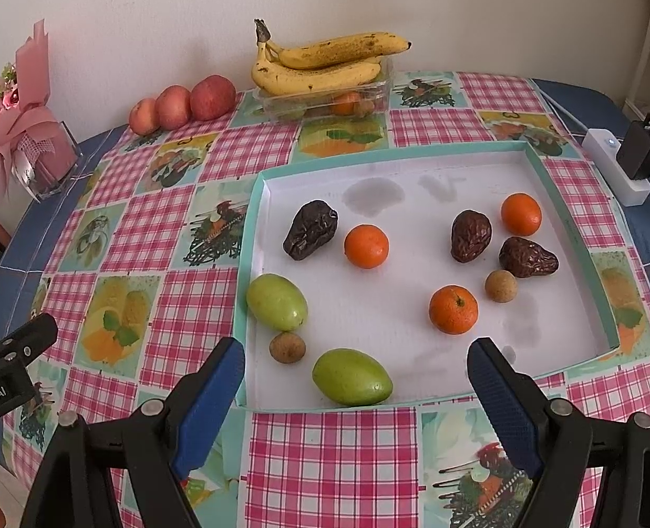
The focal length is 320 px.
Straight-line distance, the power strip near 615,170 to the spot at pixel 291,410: 43.4 cm.
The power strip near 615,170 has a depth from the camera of 26.0 cm.
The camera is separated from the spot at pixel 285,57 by 37.8 cm.
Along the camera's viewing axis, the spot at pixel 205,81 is 45.0 cm out.
